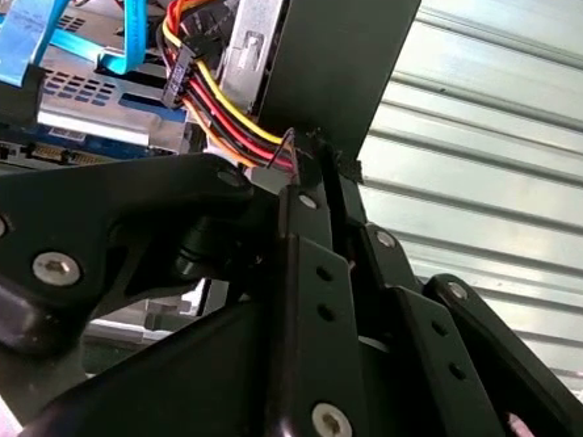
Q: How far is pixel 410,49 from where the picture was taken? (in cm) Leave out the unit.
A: 32.8
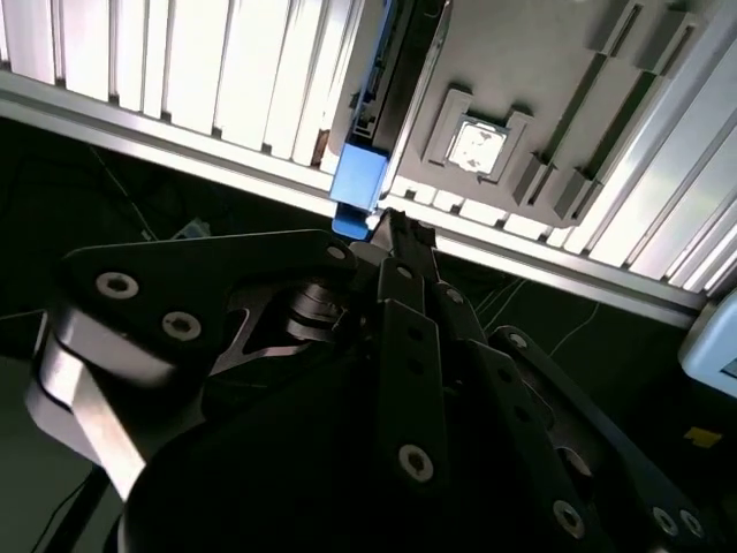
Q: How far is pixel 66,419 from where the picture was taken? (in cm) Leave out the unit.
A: 8.1
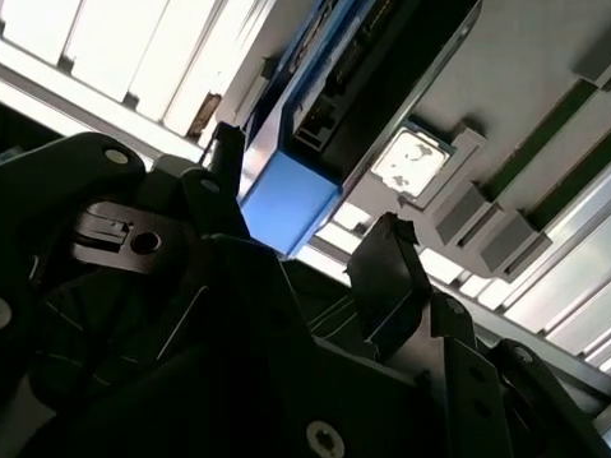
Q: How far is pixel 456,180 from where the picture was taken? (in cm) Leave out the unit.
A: 29.3
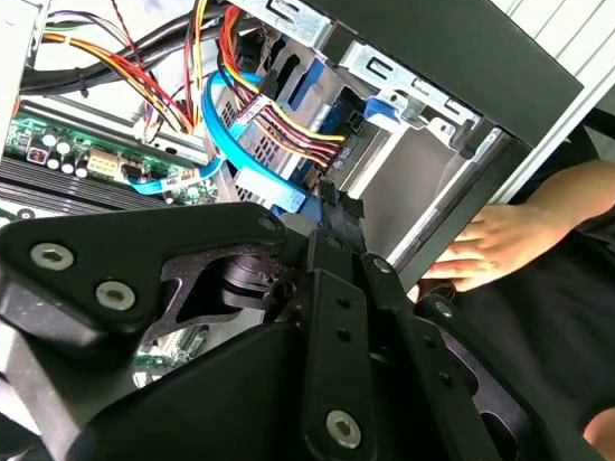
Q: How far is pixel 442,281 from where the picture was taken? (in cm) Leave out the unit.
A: 51.9
